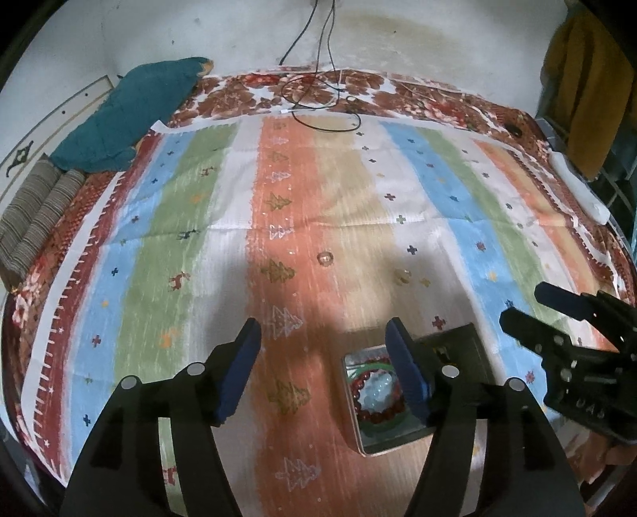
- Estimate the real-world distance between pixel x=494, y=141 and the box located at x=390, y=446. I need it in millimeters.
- ~971 millimeters.
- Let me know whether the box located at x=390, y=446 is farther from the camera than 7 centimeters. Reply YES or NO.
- YES.
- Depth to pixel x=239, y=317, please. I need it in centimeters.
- ~25.5 centimeters.
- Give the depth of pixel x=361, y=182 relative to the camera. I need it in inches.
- ~16.3 inches.
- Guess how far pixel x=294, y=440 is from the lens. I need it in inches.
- ~7.3 inches.
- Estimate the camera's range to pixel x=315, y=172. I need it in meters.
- ~0.422 meters.
